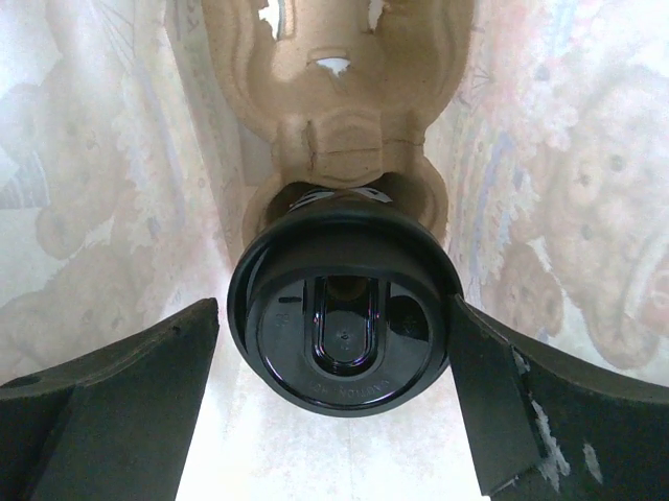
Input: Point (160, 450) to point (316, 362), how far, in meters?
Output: Taking depth into account, point (160, 450) and point (316, 362) are 0.055 meters apart.
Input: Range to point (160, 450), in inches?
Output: Point (160, 450) has a depth from the camera of 4.0 inches.
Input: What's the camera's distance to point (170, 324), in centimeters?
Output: The depth of point (170, 324) is 11.4 centimeters.
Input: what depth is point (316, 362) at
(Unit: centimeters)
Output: Looking through the camera, point (316, 362) is about 14.0 centimeters away.
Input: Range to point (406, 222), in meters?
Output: The range from the camera to point (406, 222) is 0.140 meters.
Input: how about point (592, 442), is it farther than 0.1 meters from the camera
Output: no
